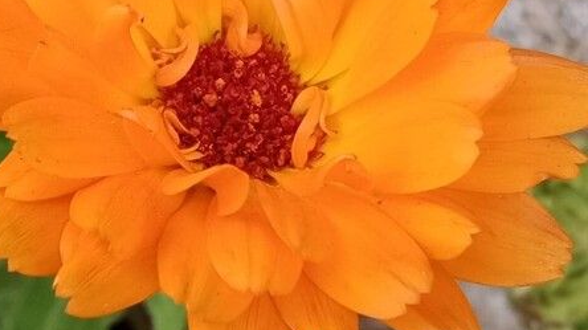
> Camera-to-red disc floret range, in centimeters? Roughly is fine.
17 cm
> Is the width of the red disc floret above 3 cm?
No
